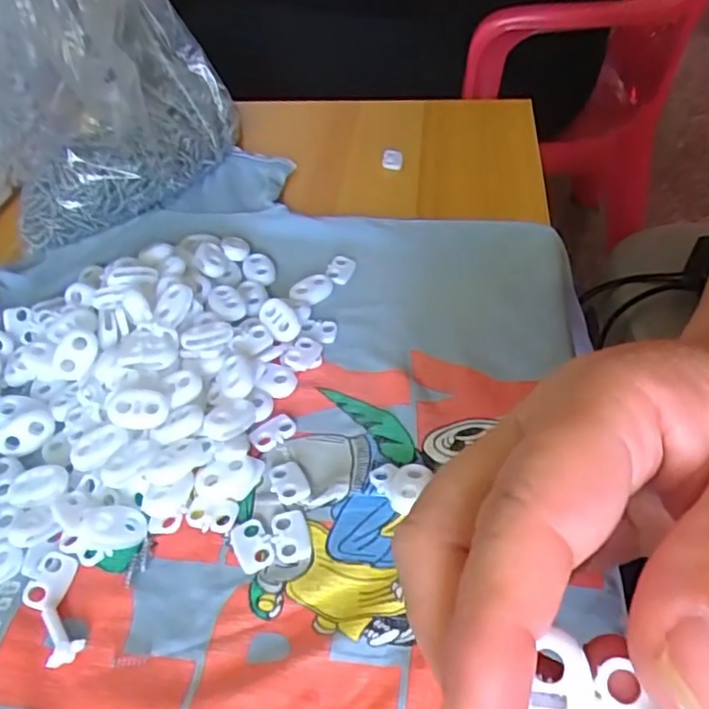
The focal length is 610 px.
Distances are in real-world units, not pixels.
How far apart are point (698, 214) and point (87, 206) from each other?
121.8 centimetres

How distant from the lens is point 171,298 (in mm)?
269

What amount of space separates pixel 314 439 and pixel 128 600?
0.086m

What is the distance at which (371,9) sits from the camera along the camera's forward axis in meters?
0.788

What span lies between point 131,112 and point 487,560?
319 millimetres

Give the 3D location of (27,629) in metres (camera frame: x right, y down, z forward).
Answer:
(-0.105, 0.089, 0.197)

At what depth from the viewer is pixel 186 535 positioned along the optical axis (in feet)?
0.716

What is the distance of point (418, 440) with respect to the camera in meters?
0.239

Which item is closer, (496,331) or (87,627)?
(87,627)

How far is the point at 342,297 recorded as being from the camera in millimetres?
298

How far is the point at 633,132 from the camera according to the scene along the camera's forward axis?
84.5 centimetres

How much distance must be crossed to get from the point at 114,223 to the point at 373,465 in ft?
0.722

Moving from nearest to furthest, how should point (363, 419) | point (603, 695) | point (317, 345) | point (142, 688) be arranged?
point (603, 695) < point (142, 688) < point (363, 419) < point (317, 345)

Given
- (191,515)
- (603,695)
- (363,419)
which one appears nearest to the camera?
(603,695)

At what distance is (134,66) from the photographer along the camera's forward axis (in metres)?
0.354

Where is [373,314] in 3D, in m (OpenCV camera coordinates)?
(0.009, -0.019, 0.292)

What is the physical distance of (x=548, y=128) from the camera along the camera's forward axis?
88.1cm

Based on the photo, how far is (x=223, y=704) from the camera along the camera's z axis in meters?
0.177

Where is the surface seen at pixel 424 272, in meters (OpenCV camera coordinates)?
(0.035, -0.042, 0.310)

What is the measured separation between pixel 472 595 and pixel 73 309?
0.237m

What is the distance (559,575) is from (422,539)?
1.13 inches

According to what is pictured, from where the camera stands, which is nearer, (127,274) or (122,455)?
(122,455)

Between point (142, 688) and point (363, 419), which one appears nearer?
point (142, 688)
